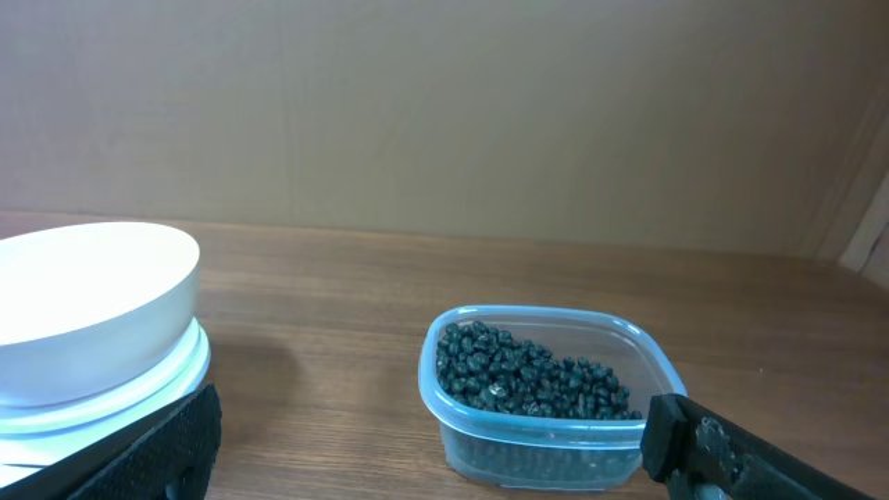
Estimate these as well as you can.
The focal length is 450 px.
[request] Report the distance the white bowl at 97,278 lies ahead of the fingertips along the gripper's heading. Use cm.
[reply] Approximately 25.0 centimeters
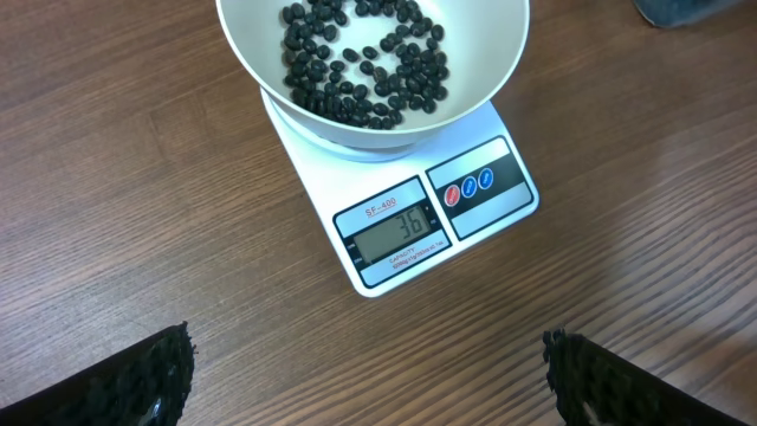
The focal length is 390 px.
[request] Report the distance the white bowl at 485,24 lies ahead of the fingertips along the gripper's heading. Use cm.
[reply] Approximately 20.0 centimeters
